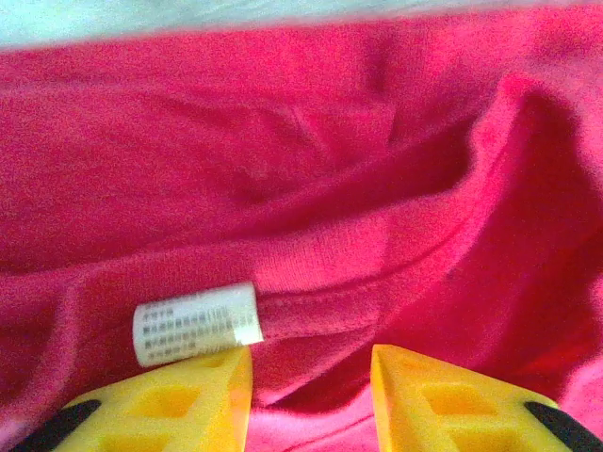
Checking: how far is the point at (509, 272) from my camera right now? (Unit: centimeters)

The depth is 11 cm.

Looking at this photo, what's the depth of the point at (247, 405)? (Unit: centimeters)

Approximately 9 cm.

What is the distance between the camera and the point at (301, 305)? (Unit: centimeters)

9 cm, roughly.

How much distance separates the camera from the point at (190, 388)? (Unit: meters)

Maybe 0.07 m.

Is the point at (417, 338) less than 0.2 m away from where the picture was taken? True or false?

True

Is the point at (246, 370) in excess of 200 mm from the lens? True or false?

False

